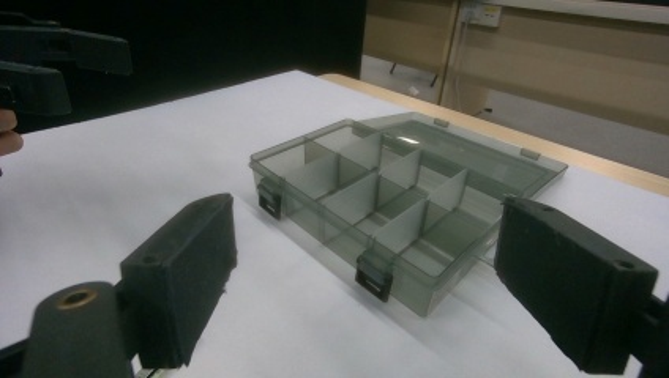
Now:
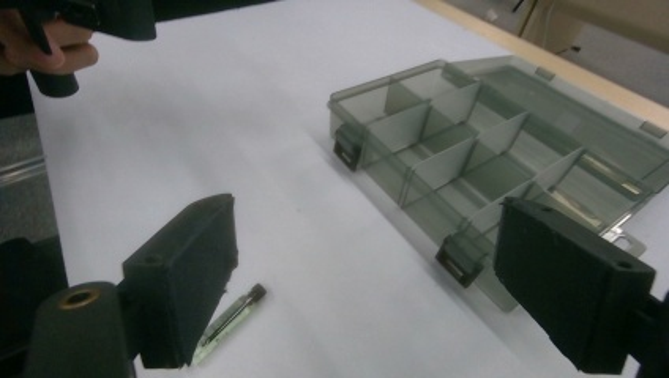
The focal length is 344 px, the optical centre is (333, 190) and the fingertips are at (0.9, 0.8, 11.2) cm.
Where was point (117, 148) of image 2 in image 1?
[44, 230]
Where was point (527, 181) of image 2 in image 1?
[421, 200]
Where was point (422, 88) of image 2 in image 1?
[334, 144]
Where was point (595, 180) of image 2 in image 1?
[487, 196]
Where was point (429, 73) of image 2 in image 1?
[340, 131]
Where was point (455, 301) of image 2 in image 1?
[377, 315]
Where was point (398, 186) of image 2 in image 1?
[316, 224]
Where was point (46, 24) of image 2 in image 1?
out of view
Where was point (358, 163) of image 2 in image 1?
[281, 211]
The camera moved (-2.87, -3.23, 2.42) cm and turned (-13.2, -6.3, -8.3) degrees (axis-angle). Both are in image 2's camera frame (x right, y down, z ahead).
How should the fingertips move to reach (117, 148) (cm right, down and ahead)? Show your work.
Match in image 1: (44, 230)
Lens distortion: small
With the camera's turn undone = (44, 230) rotated by (13.2, 6.3, 8.3) degrees = (103, 114)
Parallax in y = 114 - 148 = -34 px
Pixels from centre = 114 - 190 = -76 px
Depth = (focal length * move down - pixels from centre * move ahead) / parallax = (344 * (-3.23) - (-76) * 2.42) / (-34) = (-1111.12 - (-183.92)) / (-34) = -927.2 / (-34) = 27.3 cm
Right of the camera = (x - centre x) * depth / focal length = (117 - 333) * 27.3 / 344 = -17.1 cm
Down from the camera = (y - centre y) * depth / focal length = (148 - 190) * 27.3 / 344 = -3.3 cm
From the fingertips = (right, down, depth) - fingertips = (-17.1, -3.3, 27.3) - (0.9, 0.8, 11.2) = (-18.0, -4.1, 16.1) cm
Is that point where the fingertips would close? no
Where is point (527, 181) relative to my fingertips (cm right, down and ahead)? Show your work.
Match in image 1: (421, 200)
Lens distortion: small
With the camera's turn undone = (421, 200) rotated by (13.2, 6.3, 8.3) degrees = (468, 135)
Parallax in x = 468 - 527 = -59 px
Pixels from centre = 468 - 333 = 135 px
Depth = (focal length * move right - pixels from centre * move ahead) / parallax = (344 * (-2.87) - 135 * 2.42) / (-59) = (-987.28 - 326.7) / (-59) = -1313.98 / (-59) = 22.3 cm
Right of the camera ~ 12.8 cm
Down from the camera ~ -0.5 cm
From the fingertips = (right, down, depth) - fingertips = (12.8, -0.5, 22.3) - (0.9, 0.8, 11.2) = (11.9, -1.3, 11.1) cm
Is that point where the fingertips would close? no
